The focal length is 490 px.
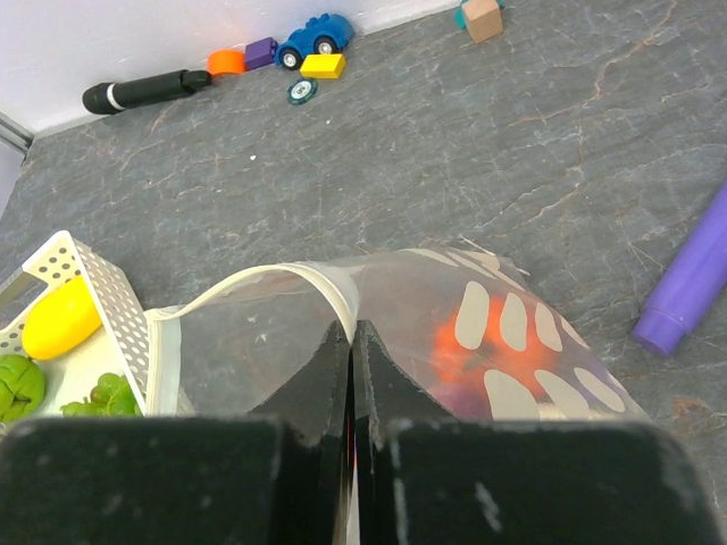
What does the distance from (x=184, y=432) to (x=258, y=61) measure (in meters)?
0.669

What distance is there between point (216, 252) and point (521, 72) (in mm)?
358

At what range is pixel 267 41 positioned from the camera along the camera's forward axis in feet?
2.066

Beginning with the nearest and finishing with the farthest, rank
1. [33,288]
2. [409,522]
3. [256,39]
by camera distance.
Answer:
[409,522] < [33,288] < [256,39]

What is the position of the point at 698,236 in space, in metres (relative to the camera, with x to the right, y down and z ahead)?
(0.221, -0.024, 0.325)

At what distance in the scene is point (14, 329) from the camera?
0.535 metres

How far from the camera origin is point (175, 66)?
2.267 feet

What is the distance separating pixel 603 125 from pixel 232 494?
0.457m

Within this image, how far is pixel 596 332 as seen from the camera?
0.348 meters

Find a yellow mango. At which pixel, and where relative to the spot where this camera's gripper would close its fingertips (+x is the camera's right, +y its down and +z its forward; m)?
[60, 320], offset (-0.310, 0.033, 0.352)

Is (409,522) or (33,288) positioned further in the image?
(33,288)

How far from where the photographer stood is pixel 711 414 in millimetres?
303

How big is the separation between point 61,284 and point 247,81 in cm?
33.3

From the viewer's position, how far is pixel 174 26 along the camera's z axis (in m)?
0.631

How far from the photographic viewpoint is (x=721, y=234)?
31.6cm

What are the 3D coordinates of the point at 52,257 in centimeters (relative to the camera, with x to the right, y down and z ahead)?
(-33.1, -1.6, 51.5)

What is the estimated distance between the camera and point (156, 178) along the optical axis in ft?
2.045

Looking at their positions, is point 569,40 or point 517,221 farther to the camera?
point 569,40
